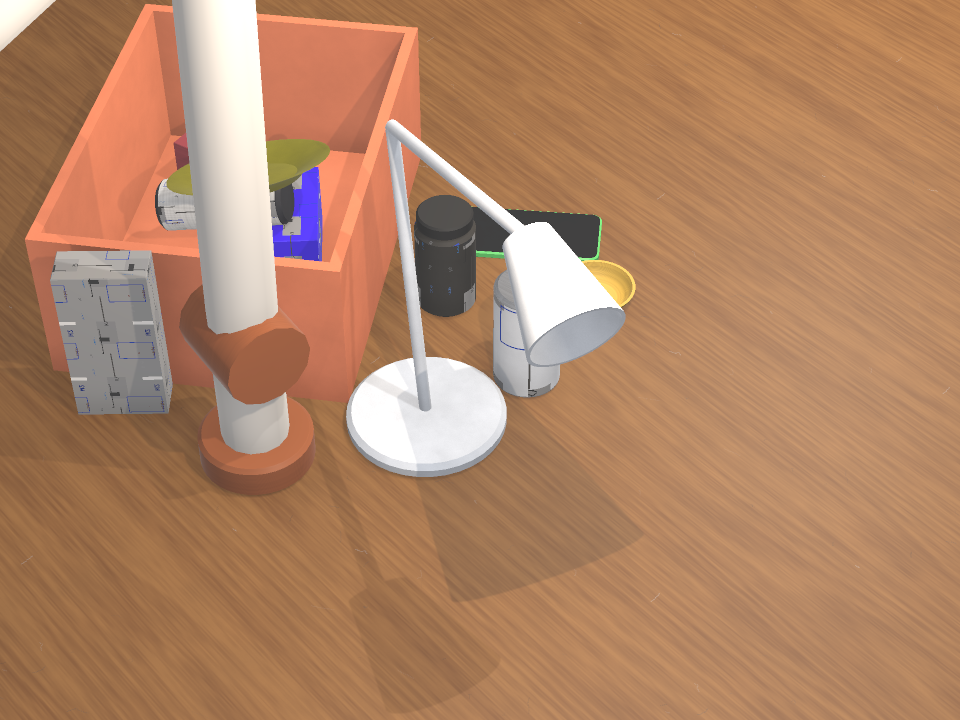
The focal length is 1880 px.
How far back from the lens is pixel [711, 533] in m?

1.72

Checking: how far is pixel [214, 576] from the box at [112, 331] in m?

0.25

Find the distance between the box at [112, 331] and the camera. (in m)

1.75

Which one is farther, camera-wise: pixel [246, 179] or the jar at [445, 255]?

jar at [445, 255]

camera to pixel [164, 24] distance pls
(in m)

2.04

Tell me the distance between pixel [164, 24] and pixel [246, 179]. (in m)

0.58

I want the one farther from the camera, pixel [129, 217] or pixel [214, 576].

pixel [129, 217]

